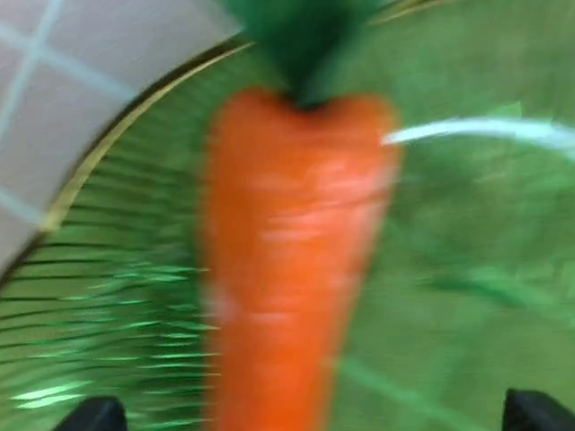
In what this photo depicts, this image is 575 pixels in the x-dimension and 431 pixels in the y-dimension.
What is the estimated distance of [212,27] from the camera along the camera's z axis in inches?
10.71

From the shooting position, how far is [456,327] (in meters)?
0.252

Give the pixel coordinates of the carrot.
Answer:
(284, 246)

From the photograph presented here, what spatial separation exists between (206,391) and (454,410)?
0.257 feet

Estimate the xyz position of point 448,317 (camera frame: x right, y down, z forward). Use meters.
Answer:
(0.050, 0.032, 0.252)

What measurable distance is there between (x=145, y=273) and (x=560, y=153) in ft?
0.433

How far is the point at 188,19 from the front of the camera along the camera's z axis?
27.2 centimetres

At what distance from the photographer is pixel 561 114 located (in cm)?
24.8

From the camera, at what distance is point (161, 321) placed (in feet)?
0.844

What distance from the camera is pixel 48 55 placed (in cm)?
26.9

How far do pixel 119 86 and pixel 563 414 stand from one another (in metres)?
0.200

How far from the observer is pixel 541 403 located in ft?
0.354

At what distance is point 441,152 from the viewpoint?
0.824ft

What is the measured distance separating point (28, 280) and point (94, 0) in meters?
0.094

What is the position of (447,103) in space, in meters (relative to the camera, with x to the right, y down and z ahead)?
(0.049, -0.034, 0.252)
